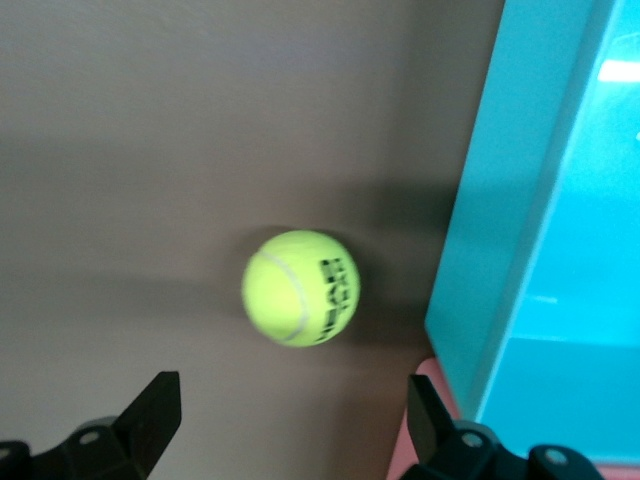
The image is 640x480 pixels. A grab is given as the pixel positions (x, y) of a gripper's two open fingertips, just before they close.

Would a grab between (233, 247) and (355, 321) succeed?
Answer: Yes

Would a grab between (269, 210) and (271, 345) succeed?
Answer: Yes

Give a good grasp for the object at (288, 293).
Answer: [[227, 286], [373, 277]]

